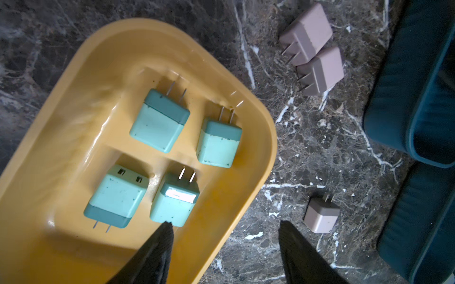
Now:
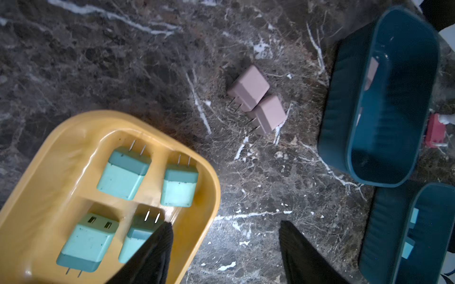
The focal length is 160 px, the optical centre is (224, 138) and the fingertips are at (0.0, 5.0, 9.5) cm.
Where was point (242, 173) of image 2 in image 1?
[282, 139]
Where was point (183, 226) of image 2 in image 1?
[219, 190]
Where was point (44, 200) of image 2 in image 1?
[68, 143]
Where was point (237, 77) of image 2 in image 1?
[296, 19]
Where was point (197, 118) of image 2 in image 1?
[241, 67]
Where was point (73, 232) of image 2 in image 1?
[103, 182]
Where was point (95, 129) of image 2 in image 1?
[128, 61]
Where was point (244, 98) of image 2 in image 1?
[303, 44]
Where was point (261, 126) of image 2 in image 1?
[315, 84]
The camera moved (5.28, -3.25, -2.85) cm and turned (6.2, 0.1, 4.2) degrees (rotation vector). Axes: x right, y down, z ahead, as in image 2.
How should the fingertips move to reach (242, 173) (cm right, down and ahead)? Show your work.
Same point in image 1: (282, 139)
Lens distortion: small
Corrected for the turn = (282, 139) rotated by (-6.2, -0.1, -4.2) degrees = (283, 152)
Parallax in x = 283 − 242 = 41 px
Pixels from centre = 283 − 224 = 59 px
Depth = (focal length × move right − pixels from centre × move ahead) / parallax = (160 × 5.28 − 59 × (-2.85)) / 41 = (844.8 − (-168.15)) / 41 = 1012.95 / 41 = 24.7 cm
Right of the camera ≈ 2.8 cm
Down from the camera ≈ 4.9 cm
Offset = (right, down, depth) − fingertips = (2.8, 4.9, 24.7) − (0.0, 5.0, 9.5) = (2.8, -0.1, 15.2) cm
Would the fingertips close on that exact spot? no
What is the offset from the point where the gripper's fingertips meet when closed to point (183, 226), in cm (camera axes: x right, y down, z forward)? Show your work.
Same point in image 1: (219, 190)
Lens distortion: small
Corrected for the turn = (219, 190) rotated by (-6.2, -0.1, -4.2) degrees = (223, 210)
Parallax in x = 223 − 183 = 40 px
Pixels from centre = 223 − 224 = -1 px
Depth = (focal length × move right − pixels from centre × move ahead) / parallax = (160 × 5.28 − (-1) × (-2.85)) / 40 = (844.8 − 2.85) / 40 = 841.95 / 40 = 21.0 cm
Right of the camera ≈ -5.5 cm
Down from the camera ≈ 10.8 cm
Offset = (right, down, depth) − fingertips = (-5.5, 10.8, 21.0) − (0.0, 5.0, 9.5) = (-5.5, 5.8, 11.5) cm
Would the fingertips close on that exact spot? no
